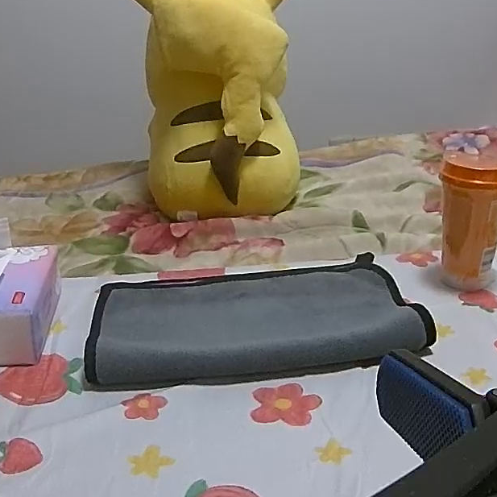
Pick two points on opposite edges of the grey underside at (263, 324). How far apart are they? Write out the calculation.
Actual span ≈ 27.5 cm
Edge pixels: (96, 339), (415, 312)
Span in pixels = √((415 - 96)² + (339 - 312)²) = 320 px
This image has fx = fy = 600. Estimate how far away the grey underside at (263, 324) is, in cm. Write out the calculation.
Distance from the camera = focal length · actual span / span in pixels = 600 · 27.5 / 320 = 51.6 cm
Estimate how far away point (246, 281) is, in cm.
62.7
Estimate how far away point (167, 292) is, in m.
0.611
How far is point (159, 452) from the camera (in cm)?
39.1
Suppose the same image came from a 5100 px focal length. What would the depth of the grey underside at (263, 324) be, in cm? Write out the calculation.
Distance from the camera = focal length · actual span / span in pixels = 5100 · 27.5 / 320 = 438.3 cm
